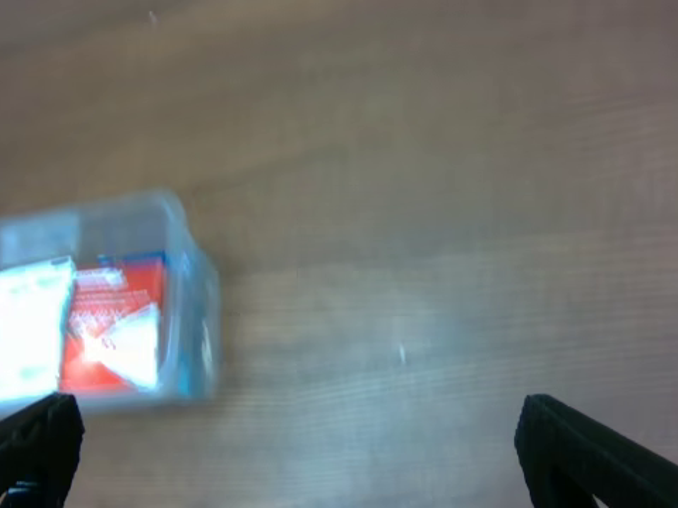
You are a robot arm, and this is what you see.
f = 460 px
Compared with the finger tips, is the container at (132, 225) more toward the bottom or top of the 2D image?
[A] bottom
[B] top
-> B
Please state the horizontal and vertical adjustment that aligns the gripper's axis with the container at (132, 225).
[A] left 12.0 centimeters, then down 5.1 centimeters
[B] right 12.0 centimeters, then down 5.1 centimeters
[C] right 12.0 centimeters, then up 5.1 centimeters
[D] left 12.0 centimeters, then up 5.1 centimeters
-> A
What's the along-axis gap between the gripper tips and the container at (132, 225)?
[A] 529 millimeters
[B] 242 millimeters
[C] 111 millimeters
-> B
